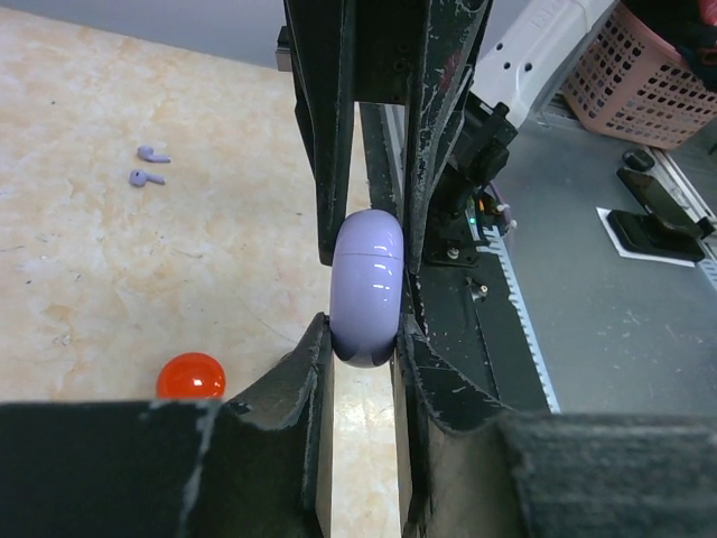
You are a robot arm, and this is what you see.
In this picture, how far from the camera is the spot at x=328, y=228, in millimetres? 134 millimetres
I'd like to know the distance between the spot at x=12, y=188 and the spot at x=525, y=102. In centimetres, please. 48 centimetres
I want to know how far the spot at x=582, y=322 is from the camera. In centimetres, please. 50 centimetres
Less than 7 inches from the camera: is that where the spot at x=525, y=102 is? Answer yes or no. no
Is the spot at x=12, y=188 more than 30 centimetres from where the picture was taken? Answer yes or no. yes
